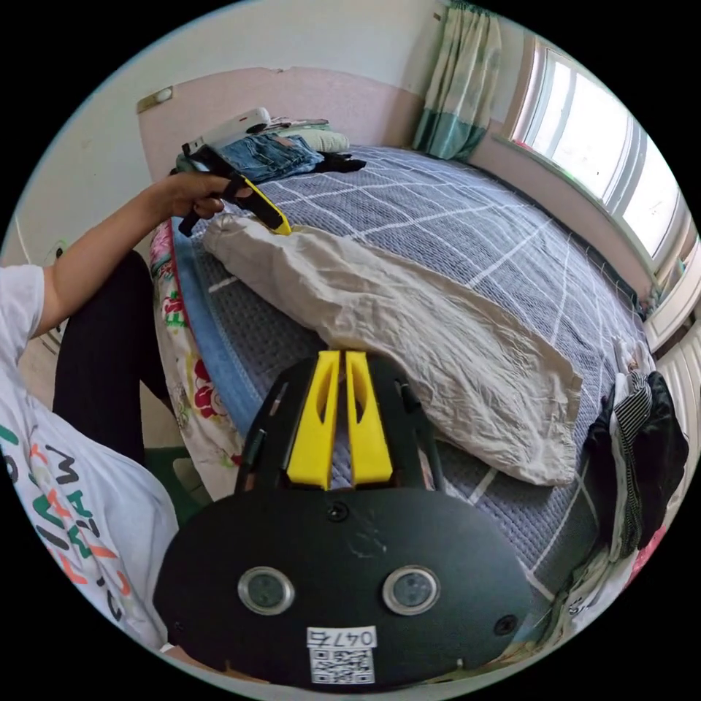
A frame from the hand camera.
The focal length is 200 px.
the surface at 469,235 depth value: 391 mm
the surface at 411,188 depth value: 489 mm
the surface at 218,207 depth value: 208 mm
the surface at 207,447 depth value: 161 mm
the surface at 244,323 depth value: 205 mm
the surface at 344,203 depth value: 376 mm
